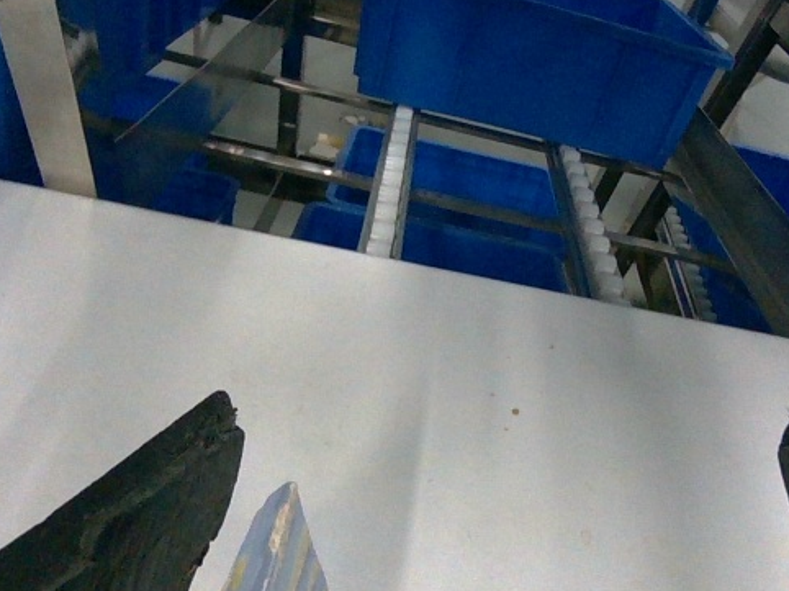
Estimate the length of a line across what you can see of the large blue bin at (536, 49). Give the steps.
Real size ≈ 43.4 cm
Edges: (364, 3), (700, 94)
Size in the image = √((700 - 364)² + (94 - 3)²) = 348 px
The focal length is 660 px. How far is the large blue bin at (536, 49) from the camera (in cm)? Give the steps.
Depth = focal length · real size / size in the image = 660 · 43.4 / 348 = 82.3 cm
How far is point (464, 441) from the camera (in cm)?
39.7
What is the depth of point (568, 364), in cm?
45.3
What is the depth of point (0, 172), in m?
0.513
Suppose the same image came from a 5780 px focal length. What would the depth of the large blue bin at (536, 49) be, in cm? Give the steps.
Depth = focal length · real size / size in the image = 5780 · 43.4 / 348 = 720.8 cm
